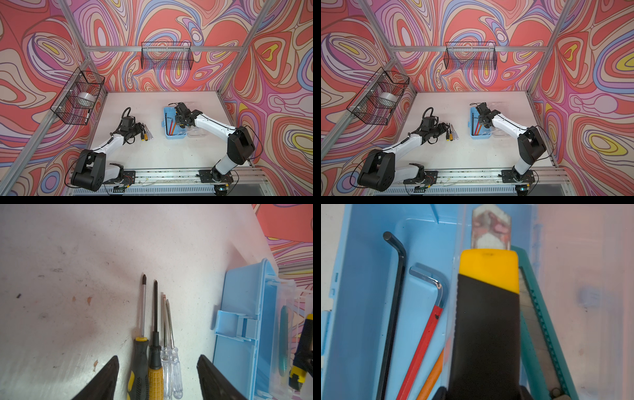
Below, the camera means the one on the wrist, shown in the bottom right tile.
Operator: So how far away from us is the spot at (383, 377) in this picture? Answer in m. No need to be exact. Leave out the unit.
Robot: 0.20
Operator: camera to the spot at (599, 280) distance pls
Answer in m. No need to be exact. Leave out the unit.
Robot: 0.21
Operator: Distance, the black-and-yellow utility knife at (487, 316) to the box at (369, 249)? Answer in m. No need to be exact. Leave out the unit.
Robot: 0.15
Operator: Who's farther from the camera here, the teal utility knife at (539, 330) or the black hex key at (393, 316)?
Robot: black hex key
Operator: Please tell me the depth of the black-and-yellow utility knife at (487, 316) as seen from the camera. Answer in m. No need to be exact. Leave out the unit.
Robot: 0.08
